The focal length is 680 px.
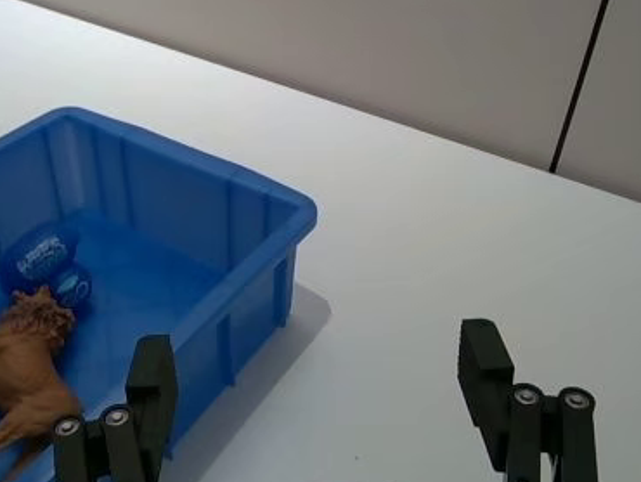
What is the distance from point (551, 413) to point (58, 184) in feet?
1.10

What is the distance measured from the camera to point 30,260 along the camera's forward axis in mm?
339

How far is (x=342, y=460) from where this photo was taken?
0.32 metres

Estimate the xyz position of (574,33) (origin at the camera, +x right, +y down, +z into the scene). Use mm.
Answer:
(171, -140, 453)

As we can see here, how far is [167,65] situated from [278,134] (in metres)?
0.15

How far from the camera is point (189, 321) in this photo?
0.28m

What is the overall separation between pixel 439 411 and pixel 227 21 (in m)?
0.40

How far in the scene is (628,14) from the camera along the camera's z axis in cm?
43.1

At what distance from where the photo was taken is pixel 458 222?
45.4 centimetres

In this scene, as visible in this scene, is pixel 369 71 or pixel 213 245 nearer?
pixel 213 245

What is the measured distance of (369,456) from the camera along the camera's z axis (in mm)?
318

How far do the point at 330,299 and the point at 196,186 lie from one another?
98 mm

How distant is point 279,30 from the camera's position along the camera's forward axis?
0.57 m

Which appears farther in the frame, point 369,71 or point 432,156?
point 369,71

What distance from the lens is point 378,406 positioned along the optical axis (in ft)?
1.11

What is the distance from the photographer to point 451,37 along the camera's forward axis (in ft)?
1.63

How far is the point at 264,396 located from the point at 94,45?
1.359 ft

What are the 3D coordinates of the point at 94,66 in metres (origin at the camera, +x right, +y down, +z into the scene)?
(-0.199, -0.154, 0.583)

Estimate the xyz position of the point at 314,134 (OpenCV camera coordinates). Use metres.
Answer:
(-0.005, -0.083, 0.524)

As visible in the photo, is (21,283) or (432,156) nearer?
(21,283)

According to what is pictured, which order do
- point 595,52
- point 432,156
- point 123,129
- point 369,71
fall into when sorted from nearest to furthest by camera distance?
1. point 123,129
2. point 595,52
3. point 432,156
4. point 369,71

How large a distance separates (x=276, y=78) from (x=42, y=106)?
0.20 metres

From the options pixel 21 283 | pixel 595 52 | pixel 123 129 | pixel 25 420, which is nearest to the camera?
pixel 25 420
